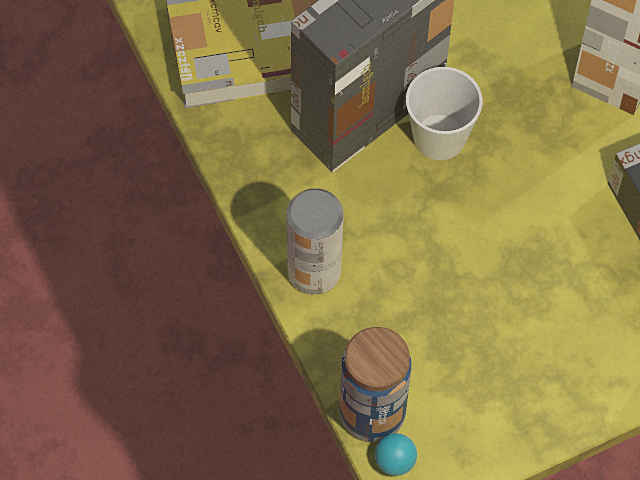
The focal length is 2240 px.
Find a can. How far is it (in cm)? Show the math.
Pixel: (314, 241)
Endpoints: (287, 241), (341, 241)
Span in pixels = 341 − 287 = 54 px
Actual span ≈ 5.1 cm
Depth = focal length × actual span / span in pixels = 2240 × 5.1 / 54 = 211.6 cm
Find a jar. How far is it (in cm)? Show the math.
Pixel: (374, 383)
Endpoints: (341, 381), (408, 387)
Span in pixels = √((408 − 341)² + (387 − 381)²) = 67 px
Actual span ≈ 6.1 cm
Depth = focal length × actual span / span in pixels = 2240 × 6.1 / 67 = 203.9 cm
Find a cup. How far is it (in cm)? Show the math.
Pixel: (442, 111)
Endpoints: (437, 67), (455, 155)
Span in pixels = √((455 − 437)² + (155 − 67)²) = 90 px
Actual span ≈ 9.2 cm
Depth = focal length × actual span / span in pixels = 2240 × 9.2 / 90 = 229.0 cm
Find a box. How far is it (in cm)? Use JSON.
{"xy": [360, 69], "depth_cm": 210.8}
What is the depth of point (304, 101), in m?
2.19
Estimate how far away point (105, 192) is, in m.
3.06
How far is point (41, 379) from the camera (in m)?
2.94
